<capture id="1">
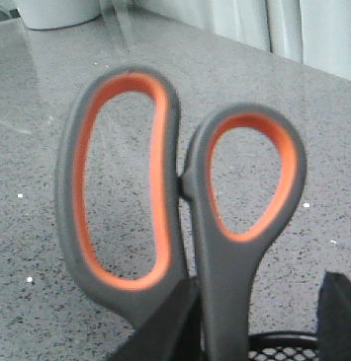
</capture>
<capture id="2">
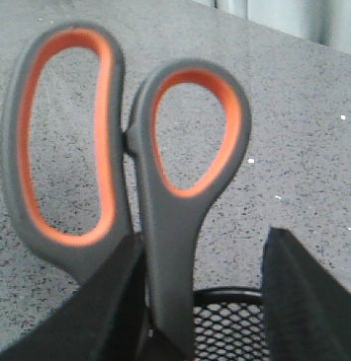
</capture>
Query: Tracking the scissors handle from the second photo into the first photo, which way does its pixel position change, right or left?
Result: Right
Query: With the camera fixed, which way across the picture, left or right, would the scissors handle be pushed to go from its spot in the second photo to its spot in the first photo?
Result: Right
